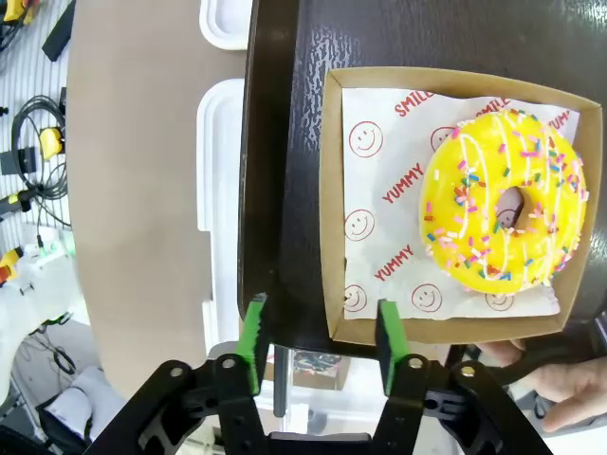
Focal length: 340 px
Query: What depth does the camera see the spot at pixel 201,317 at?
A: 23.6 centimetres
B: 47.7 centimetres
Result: B
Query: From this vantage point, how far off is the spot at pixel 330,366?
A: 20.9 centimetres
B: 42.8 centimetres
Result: B
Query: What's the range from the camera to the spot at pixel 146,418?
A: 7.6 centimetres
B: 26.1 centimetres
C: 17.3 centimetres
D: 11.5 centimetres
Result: A
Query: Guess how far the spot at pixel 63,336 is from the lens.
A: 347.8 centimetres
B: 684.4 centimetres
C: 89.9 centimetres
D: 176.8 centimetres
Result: D
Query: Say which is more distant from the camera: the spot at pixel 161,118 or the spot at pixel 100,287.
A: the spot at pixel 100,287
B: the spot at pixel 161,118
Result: A
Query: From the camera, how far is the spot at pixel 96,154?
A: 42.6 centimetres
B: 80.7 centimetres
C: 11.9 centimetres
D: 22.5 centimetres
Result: A
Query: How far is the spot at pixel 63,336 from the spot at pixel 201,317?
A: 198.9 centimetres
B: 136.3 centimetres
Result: A
